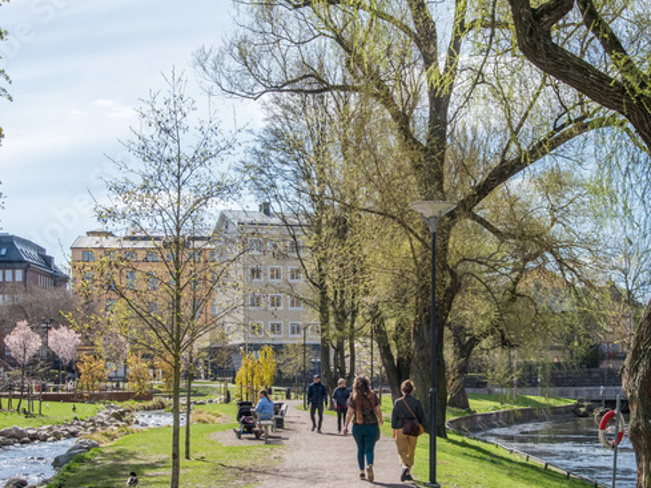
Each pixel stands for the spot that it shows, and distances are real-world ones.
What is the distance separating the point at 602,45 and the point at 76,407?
31.7 meters

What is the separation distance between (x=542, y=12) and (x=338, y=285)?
1569cm

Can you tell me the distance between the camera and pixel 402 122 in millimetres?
21409

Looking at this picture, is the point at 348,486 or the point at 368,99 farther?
the point at 368,99

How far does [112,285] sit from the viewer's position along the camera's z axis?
15196mm

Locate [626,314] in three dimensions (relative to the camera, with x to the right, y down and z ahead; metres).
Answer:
(8.82, 2.07, 26.40)

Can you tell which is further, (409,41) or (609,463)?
(609,463)

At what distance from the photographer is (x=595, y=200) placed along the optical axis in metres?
11.9

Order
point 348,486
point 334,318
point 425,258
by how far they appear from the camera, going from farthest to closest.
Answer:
point 334,318 → point 425,258 → point 348,486

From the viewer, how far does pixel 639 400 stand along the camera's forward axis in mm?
11805

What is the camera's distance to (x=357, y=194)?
23.0 m

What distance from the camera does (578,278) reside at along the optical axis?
70.6ft

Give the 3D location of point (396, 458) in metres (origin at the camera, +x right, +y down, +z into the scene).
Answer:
(1.47, 4.42, 18.83)

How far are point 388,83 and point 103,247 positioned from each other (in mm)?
6723

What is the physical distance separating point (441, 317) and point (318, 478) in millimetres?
9332

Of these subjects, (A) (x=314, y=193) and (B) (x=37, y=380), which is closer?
(A) (x=314, y=193)

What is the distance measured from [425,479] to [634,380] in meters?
4.61

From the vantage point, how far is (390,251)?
2251cm

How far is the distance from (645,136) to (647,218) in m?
1.08

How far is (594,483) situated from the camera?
20.9 metres

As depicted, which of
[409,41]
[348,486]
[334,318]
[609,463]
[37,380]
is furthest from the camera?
[37,380]

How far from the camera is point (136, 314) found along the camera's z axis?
15065mm

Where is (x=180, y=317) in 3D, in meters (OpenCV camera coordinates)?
(-2.25, 1.14, 14.45)
